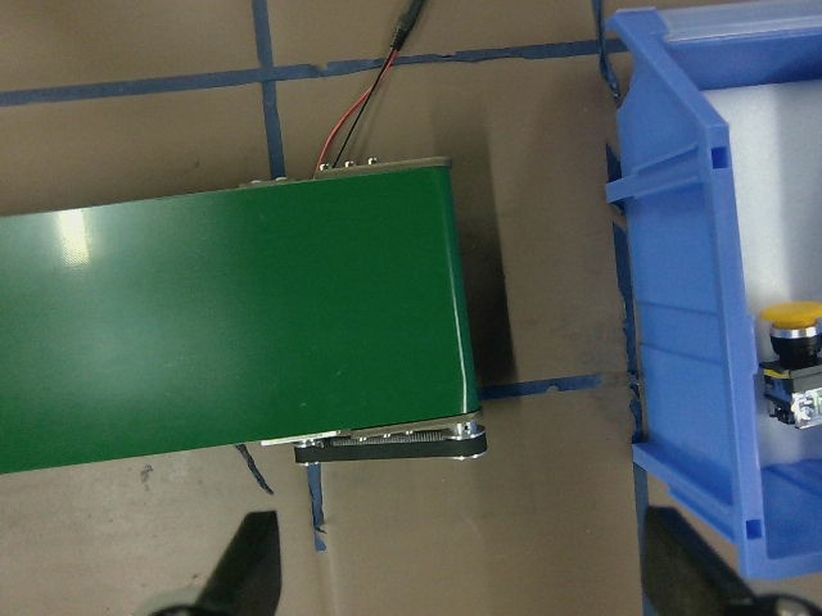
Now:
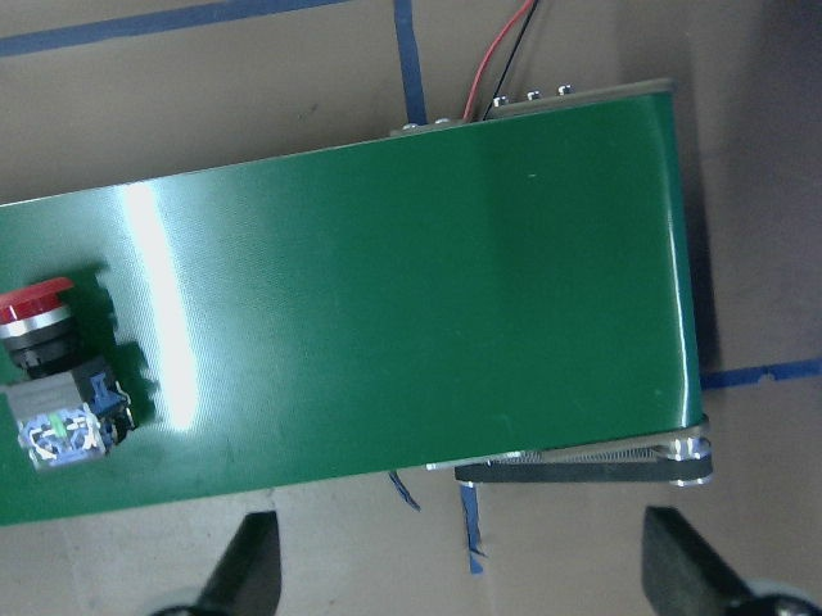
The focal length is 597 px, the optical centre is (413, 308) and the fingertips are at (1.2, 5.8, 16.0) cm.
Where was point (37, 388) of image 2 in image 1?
out of view
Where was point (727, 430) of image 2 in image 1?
[523, 428]
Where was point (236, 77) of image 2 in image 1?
[134, 138]
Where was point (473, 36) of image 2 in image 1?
[323, 117]
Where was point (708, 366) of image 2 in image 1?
[506, 378]
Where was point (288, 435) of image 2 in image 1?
[164, 413]
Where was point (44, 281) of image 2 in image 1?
out of view
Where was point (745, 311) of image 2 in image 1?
[534, 336]
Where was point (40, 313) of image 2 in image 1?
out of view
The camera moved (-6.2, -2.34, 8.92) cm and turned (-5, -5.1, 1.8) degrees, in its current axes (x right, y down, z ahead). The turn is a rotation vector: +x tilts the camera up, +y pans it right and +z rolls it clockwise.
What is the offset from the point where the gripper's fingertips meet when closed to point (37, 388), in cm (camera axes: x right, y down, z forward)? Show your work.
Same point in image 1: out of view, so can't triangulate
Depth by eye ≈ 25.9 cm
Right of the camera = (x − centre x) × depth ÷ focal length = (37 − 413) × 25.9 ÷ 597 = -16.3 cm
Down from the camera = (y − centre y) × depth ÷ focal length = (388 − 308) × 25.9 ÷ 597 = 3.5 cm
From the fingertips = (right, down, depth) − fingertips = (-16.3, 3.5, 25.9) − (1.2, 5.8, 16.0) = (-17.5, -2.3, 9.9) cm
Between the fingers? no
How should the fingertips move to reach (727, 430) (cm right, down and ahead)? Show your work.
Same point in image 1: (523, 428)
Lens distortion: small
Corrected for the turn = (523, 428) rotated by (5, 5.1, -1.8) degrees = (580, 372)
Shift in x = 580 − 727 = -147 px
Pixels from centre = 580 − 413 = 167 px
Depth = (focal length × move right − pixels from centre × move ahead) ÷ shift = (597 × (-6.2) − 167 × 8.92) ÷ (-147) = (-3701.4 − 1489.64) ÷ (-147) = -5191.04 ÷ (-147) = 35.3 cm
Right of the camera = (x − centre x) × depth ÷ focal length = (727 − 413) × 35.3 ÷ 597 = 18.6 cm
Down from the camera = (y − centre y) × depth ÷ focal length = (430 − 308) × 35.3 ÷ 597 = 7.2 cm
From the fingertips = (right, down, depth) − fingertips = (18.6, 7.2, 35.3) − (1.2, 5.8, 16.0) = (17.4, 1.4, 19.3) cm
Between the fingers? no
